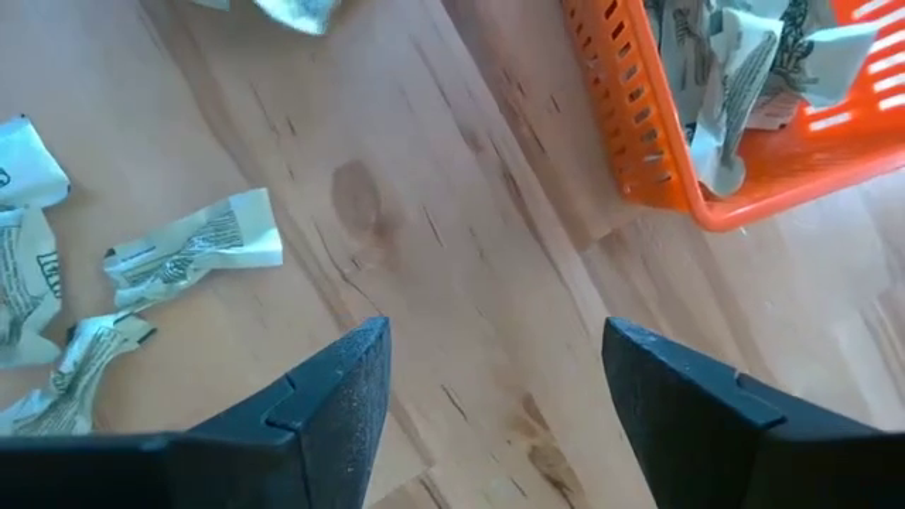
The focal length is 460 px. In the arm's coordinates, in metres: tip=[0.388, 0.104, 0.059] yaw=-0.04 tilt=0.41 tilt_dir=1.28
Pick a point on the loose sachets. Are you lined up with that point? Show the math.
Loose sachets: at (191, 248)
Going straight down, the gripper lands at: (468, 310)
Offset right in the image: about -0.097 m
Offset up in the image: about 0.023 m
Image right, in the arm's axes = (cos(yaw), sin(yaw)) = (cos(-0.04), sin(-0.04)) = (0.999, -0.040)
Image up, in the arm's axes = (-sin(yaw), cos(yaw)) = (0.040, 0.999)
Move = offset right * image right + offset up * image up = -0.097 * (0.999, -0.040) + 0.023 * (0.040, 0.999) = (-0.096, 0.027) m
Goal = tip + move = (0.388, 0.104) + (-0.096, 0.027) = (0.292, 0.131) m
Distance to move = sqrt((-0.096)^2 + 0.027^2) = 0.100 m
Lined up (within 0.02 m)? 0.100 >= 0.02, so no
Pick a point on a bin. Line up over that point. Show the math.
Bin: at (665, 127)
Going straight down, the gripper lands at: (468, 310)
Offset right in the image: about 0.053 m
Offset up in the image: about 0.057 m
Image right, in the arm's axes = (cos(yaw), sin(yaw)) = (cos(-0.04), sin(-0.04)) = (0.999, -0.040)
Image up, in the arm's axes = (-sin(yaw), cos(yaw)) = (0.040, 0.999)
Move = offset right * image right + offset up * image up = 0.053 * (0.999, -0.040) + 0.057 * (0.040, 0.999) = (0.055, 0.055) m
Goal = tip + move = (0.388, 0.104) + (0.055, 0.055) = (0.443, 0.159) m
Distance to move = sqrt(0.055^2 + 0.055^2) = 0.078 m
Lined up to begin with (within 0.02 m)? 0.078 >= 0.02, so no
